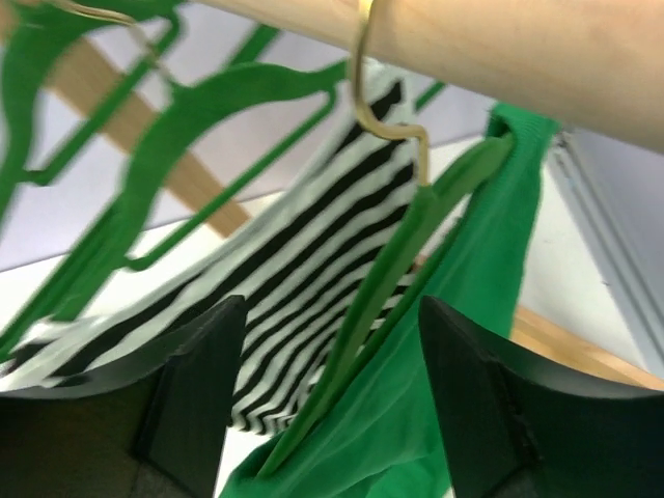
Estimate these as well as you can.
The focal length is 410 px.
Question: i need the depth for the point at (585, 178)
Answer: 0.660m

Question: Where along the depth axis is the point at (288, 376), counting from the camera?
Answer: 0.450m

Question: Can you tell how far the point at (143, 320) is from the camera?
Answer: 0.242m

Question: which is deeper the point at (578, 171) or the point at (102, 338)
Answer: the point at (578, 171)

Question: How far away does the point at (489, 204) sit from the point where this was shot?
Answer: 0.184m

